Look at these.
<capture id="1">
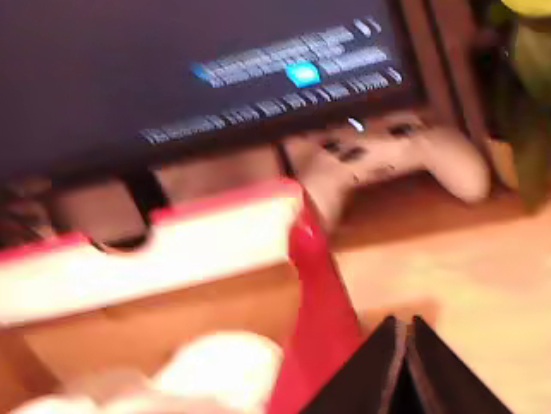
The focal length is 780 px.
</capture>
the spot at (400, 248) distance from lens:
54.2 centimetres
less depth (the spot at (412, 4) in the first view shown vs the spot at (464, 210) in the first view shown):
the spot at (412, 4) in the first view shown
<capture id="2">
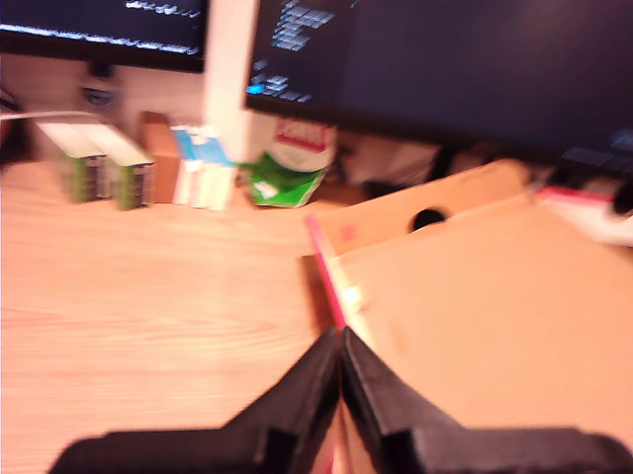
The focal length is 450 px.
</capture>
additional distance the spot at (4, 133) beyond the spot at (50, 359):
20.2 centimetres
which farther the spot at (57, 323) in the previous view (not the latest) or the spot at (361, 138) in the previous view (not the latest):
the spot at (361, 138) in the previous view (not the latest)
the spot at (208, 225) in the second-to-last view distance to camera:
41.9 centimetres
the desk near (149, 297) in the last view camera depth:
34.3 centimetres
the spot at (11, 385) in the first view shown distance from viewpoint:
49.3 centimetres
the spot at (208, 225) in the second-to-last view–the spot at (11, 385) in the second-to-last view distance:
16.8 centimetres
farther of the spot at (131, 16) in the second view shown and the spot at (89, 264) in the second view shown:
the spot at (131, 16) in the second view shown
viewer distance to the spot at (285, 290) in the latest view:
39.0 centimetres
